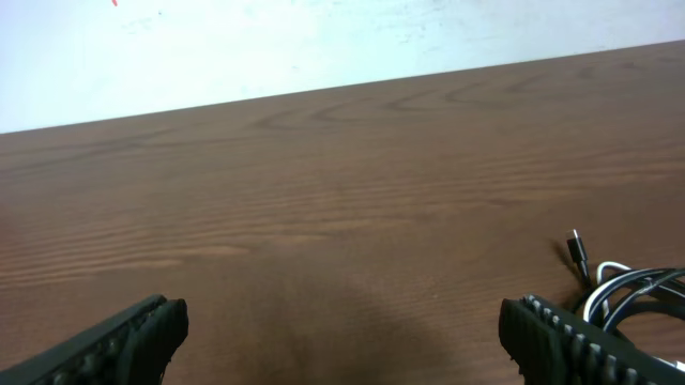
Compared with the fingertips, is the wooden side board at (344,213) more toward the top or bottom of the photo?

Top.

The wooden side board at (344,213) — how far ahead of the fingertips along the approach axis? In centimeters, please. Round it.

24 cm.

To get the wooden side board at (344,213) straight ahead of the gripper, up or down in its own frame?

Down.

